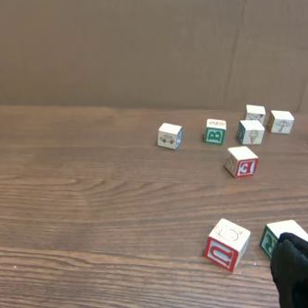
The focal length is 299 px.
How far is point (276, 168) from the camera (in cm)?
42.5
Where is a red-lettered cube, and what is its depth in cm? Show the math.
Position in the image: (227, 245)
Edge pixels: (216, 263), (236, 224)
Size in the image = sqrt((236 - 216)^2 + (263 - 224)^2) = 44 px
Physical size ≈ 4.2 cm
Depth = focal length * physical size / size in the image = 299 * 4.2 / 44 = 28.5 cm
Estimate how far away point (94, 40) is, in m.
0.584
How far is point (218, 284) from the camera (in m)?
0.268
